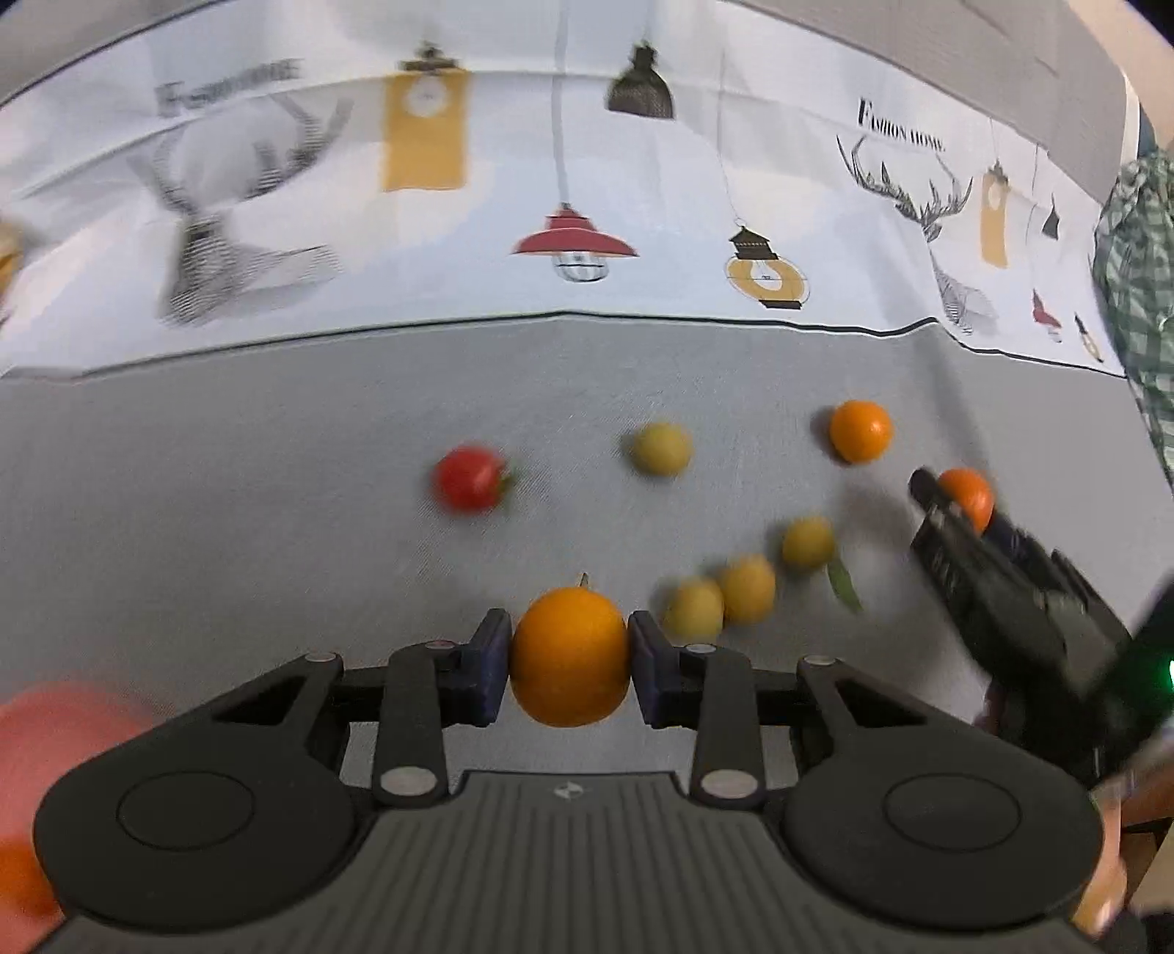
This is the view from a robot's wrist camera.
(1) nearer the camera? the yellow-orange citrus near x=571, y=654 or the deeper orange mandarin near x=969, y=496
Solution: The yellow-orange citrus
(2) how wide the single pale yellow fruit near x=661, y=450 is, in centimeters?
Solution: 2.9 centimeters
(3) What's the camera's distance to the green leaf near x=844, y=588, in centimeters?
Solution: 25.9 centimeters
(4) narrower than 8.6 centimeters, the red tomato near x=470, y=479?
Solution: Yes
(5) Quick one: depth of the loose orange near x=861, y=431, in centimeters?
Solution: 28.3 centimeters
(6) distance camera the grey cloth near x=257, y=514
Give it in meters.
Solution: 0.225 meters
